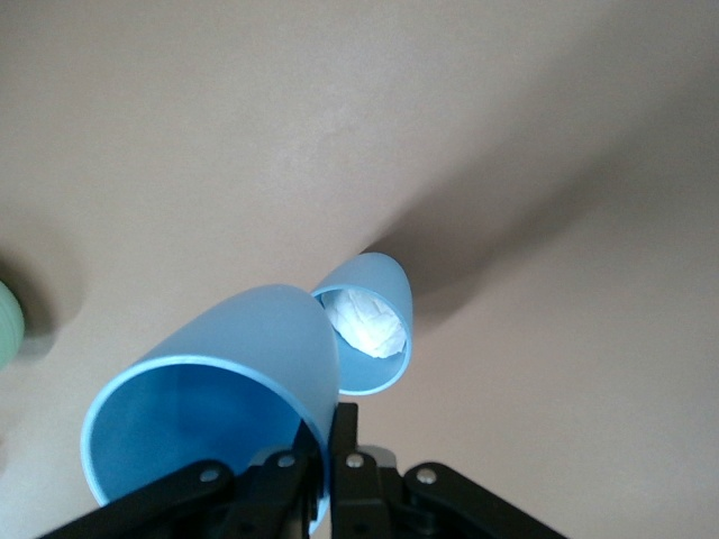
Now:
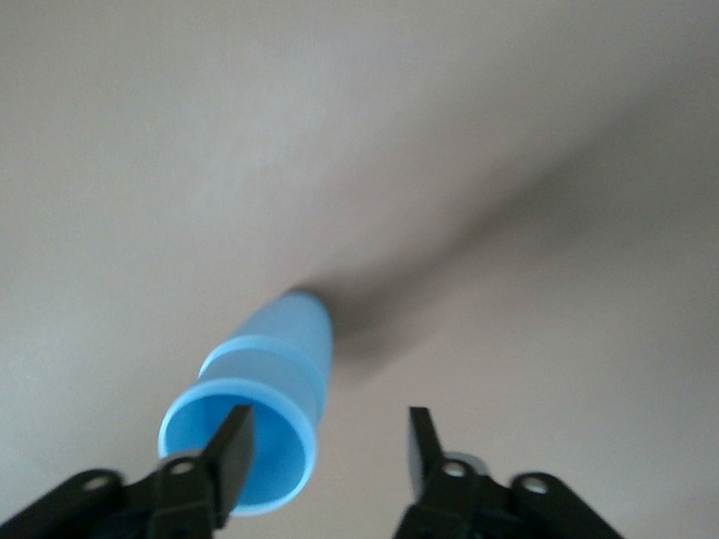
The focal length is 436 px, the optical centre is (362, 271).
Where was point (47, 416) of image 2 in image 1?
hidden
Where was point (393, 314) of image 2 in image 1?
[471, 267]
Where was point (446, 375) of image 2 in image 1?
[528, 328]
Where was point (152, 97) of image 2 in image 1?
[229, 68]
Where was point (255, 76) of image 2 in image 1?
[325, 36]
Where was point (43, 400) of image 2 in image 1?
hidden
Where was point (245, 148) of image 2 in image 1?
[318, 109]
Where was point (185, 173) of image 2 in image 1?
[263, 139]
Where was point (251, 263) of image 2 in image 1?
[327, 223]
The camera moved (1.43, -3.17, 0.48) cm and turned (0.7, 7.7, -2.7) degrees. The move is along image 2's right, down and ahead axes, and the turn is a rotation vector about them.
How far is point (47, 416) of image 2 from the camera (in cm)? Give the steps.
Same point in image 1: hidden, so can't triangulate
Depth by eye ≈ 42.2 cm
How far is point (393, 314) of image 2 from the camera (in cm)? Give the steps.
Same point in image 1: (471, 267)
Lens distortion: small
Corrected for the turn = (471, 267) rotated by (-0.7, -7.7, 2.7) degrees = (410, 276)
Parallax in y = 276 - 314 = -38 px
Pixels from centre = 276 - 271 = 5 px
Depth = (focal length * move down - pixels from centre * move ahead) / parallax = (436 * (-3.17) - 5 * 0.48) / (-38) = (-1382.12 - 2.4) / (-38) = -1384.52 / (-38) = 36.4 cm
